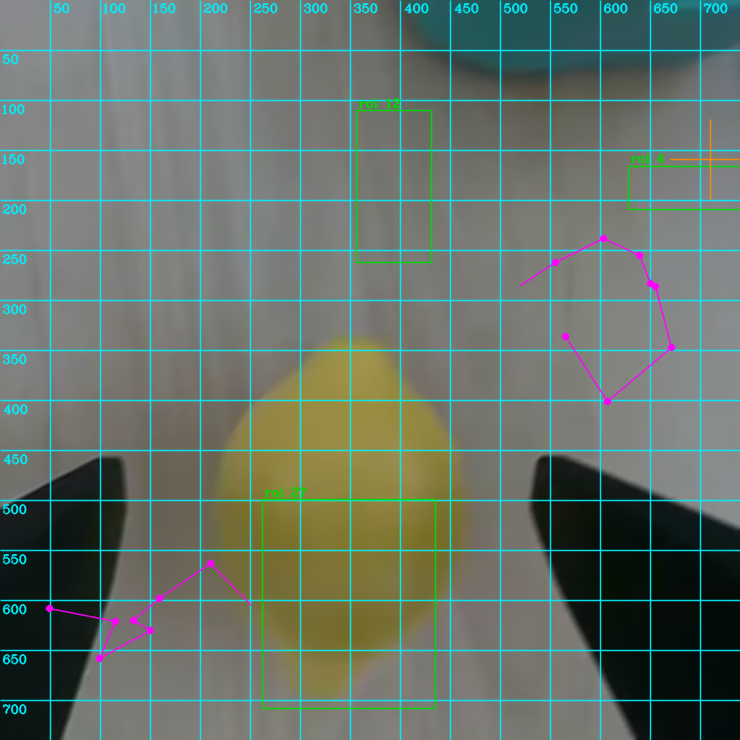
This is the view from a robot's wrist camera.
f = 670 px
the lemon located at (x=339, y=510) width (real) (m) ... 0.045
